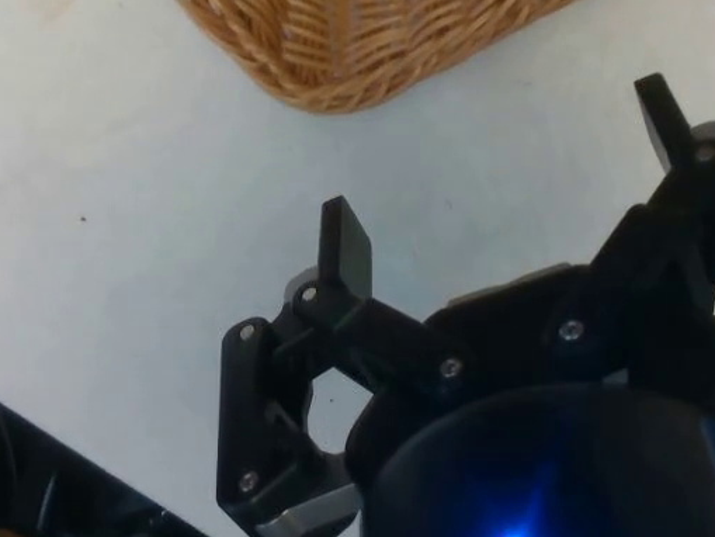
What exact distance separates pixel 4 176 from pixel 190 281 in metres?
0.107

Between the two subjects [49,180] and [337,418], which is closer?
[49,180]

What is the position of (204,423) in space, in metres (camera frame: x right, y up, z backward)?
(-0.099, -0.101, -0.553)

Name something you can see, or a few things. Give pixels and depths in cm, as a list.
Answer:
- basket (325, 20): 32.8 cm

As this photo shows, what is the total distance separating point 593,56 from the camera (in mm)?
367

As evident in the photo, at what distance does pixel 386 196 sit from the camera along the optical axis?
421 millimetres

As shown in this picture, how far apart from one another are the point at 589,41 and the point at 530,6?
0.084 m

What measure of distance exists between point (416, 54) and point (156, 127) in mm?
153

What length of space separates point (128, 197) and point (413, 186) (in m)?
0.145

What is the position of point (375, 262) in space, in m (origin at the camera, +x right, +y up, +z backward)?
(0.010, 0.003, -0.449)

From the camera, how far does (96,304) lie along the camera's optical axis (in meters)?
0.487

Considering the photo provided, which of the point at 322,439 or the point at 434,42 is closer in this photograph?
the point at 434,42

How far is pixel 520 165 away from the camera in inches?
15.91

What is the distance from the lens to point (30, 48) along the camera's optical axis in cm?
38.2

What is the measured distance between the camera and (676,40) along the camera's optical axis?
1.179 feet

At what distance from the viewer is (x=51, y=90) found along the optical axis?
0.395 m

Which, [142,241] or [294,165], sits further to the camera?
[142,241]

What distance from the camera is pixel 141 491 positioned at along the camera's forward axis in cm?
61.0
